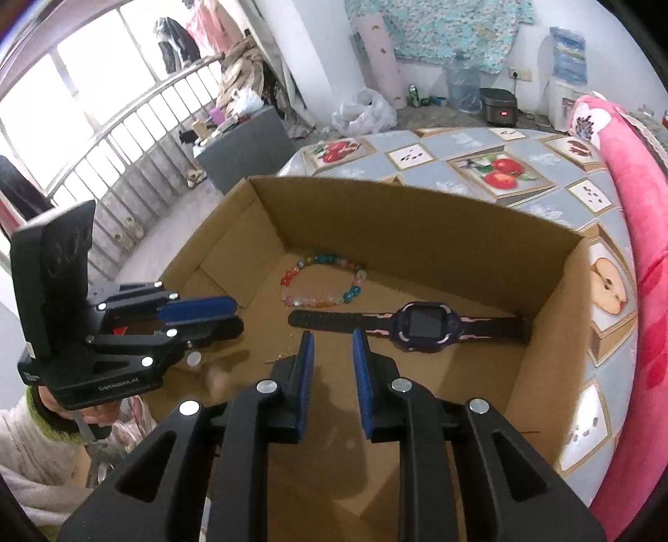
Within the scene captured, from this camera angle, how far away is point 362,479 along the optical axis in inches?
5.91

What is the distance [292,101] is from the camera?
4.956ft

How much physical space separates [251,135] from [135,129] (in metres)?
1.29

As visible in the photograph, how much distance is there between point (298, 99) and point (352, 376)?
188.6 cm

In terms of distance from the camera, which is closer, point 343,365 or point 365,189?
point 365,189

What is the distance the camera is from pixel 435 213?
0.509 ft

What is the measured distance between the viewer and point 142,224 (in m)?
1.83

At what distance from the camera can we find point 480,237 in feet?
0.47

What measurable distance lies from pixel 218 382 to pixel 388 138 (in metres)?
0.46

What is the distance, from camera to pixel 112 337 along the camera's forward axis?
0.348 ft

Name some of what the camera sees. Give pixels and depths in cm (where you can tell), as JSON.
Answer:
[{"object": "dark purple smartwatch", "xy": [422, 325], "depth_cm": 19.5}, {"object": "coloured bead bracelet", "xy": [323, 284]}, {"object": "window railing", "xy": [104, 138]}, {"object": "thin gold chain", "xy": [280, 356]}, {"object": "open cardboard box", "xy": [417, 217], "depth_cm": 16.8}]

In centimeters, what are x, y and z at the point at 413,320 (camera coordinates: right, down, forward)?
(6.7, 3.6, 20.1)

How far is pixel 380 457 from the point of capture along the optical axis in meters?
0.16

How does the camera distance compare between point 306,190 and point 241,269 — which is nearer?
point 306,190

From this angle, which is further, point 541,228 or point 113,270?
point 113,270

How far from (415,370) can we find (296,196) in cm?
18.2

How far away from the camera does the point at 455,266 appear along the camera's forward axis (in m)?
0.18

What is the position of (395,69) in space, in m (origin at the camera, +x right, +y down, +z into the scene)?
(0.445, -1.438, 1.319)
